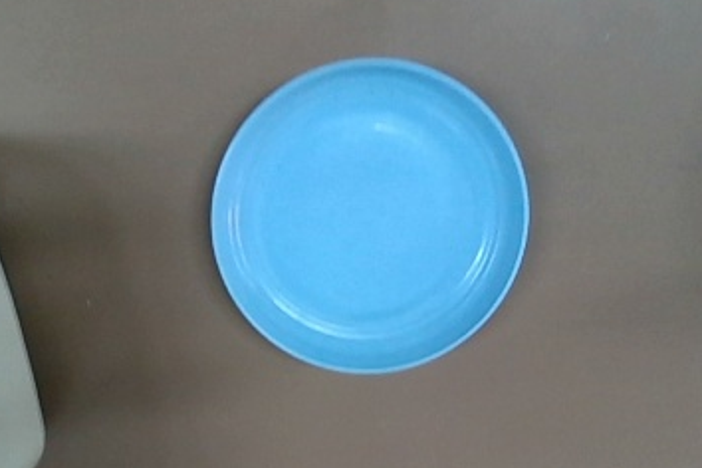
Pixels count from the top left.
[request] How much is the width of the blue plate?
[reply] Approx. 19.9 centimeters.
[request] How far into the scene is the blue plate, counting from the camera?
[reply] Approx. 49.3 centimeters.
